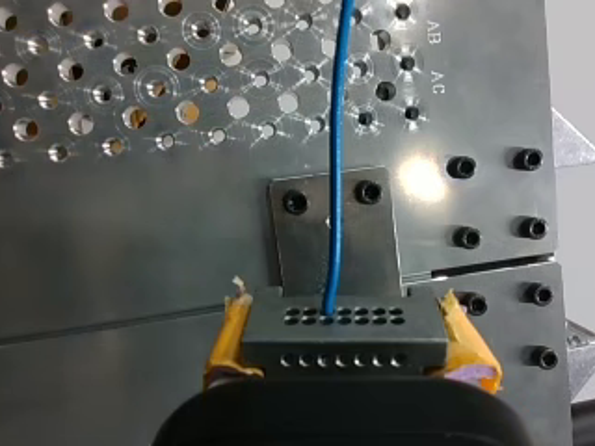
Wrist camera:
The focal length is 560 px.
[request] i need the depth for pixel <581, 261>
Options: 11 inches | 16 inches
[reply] 11 inches
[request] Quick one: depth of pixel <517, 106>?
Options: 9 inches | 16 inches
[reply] 9 inches
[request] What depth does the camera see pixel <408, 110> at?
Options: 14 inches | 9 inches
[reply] 9 inches
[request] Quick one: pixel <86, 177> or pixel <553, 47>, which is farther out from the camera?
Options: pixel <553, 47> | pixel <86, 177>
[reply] pixel <553, 47>
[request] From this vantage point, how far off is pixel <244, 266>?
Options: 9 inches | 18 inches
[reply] 9 inches
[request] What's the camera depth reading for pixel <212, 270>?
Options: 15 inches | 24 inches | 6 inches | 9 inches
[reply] 9 inches
